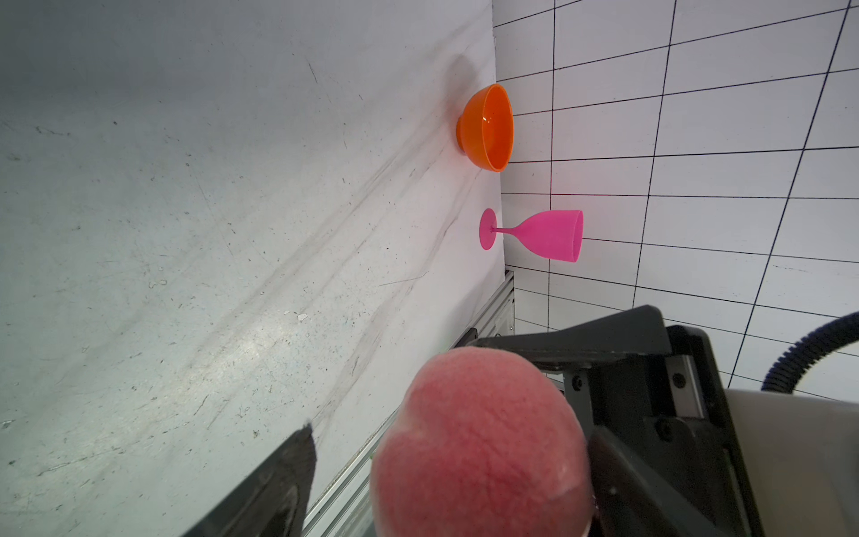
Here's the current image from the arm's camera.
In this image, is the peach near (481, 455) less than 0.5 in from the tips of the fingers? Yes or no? No.
